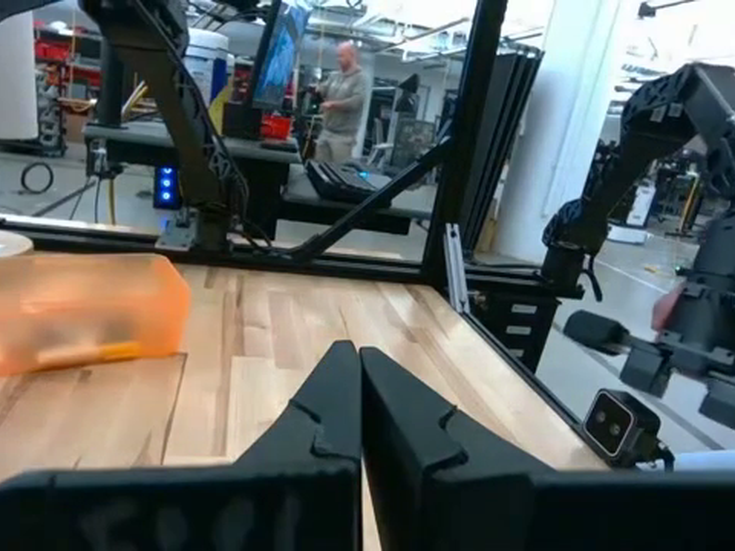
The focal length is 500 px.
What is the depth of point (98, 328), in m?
0.435
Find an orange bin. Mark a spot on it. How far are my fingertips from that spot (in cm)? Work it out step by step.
Where the fingertips would meet: pixel (364, 367), depth: about 11.0 cm
Orange bin: pixel (66, 311), depth: about 42.0 cm
Forward = object depth - fingertip depth = 42.0 - 11.0 = 31.0 cm
Right of the fingertips: about -22.4 cm
Down from the fingertips: about 0.7 cm
Straight-line distance = sqrt(forward^2 + right^2 + down^2) = sqrt(31.0^2 + (-22.4)^2 + 0.7^2) = 38.3 cm
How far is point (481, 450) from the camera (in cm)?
6.3
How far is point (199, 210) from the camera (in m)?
0.754
